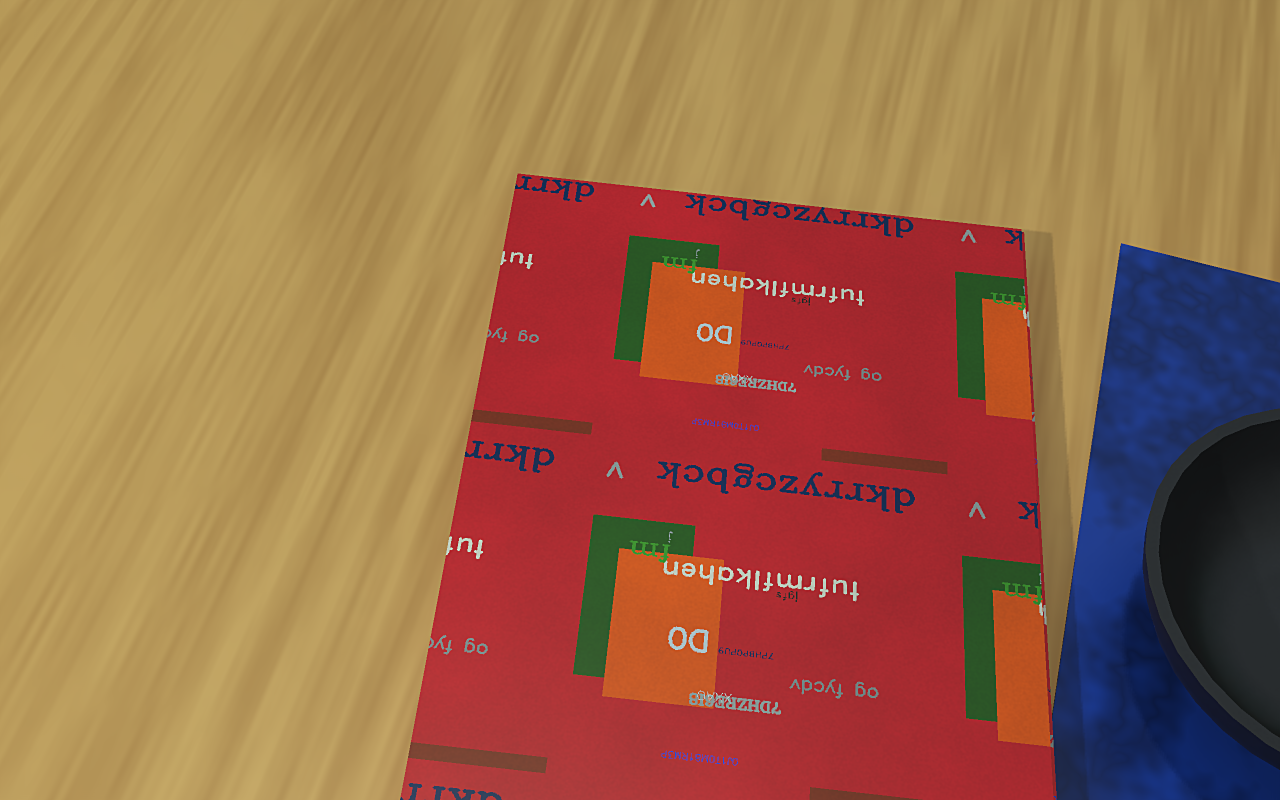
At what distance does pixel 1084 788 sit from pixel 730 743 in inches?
3.19

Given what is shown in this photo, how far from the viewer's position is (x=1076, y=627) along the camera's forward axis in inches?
15.15

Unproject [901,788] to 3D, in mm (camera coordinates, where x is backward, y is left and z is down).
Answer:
(-349, -57, 84)

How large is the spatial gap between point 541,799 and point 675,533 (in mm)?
72

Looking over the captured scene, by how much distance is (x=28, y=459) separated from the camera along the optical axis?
1.296ft

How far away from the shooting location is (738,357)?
1.356 ft

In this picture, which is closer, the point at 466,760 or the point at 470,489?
the point at 466,760

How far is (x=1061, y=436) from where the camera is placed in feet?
1.370

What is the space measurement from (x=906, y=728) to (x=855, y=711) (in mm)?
12

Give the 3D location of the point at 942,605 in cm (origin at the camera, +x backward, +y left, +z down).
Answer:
(-37.6, -7.0, 4.8)

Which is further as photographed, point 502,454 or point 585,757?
point 502,454

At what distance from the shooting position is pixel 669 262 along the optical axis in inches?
16.94

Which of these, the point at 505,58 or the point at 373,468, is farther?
the point at 505,58

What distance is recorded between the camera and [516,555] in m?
0.376

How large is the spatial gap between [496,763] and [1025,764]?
0.379ft

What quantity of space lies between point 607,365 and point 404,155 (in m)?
0.099

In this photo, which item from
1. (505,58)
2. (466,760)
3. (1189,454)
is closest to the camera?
(466,760)

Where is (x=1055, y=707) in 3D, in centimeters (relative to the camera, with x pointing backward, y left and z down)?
(-37.2, -9.6, 7.1)

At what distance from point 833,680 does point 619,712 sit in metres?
0.049

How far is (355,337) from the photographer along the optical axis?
1.385ft

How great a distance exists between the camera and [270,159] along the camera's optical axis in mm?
456

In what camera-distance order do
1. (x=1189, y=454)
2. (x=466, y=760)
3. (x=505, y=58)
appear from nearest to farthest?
(x=466, y=760)
(x=1189, y=454)
(x=505, y=58)

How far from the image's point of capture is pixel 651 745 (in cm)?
35.1
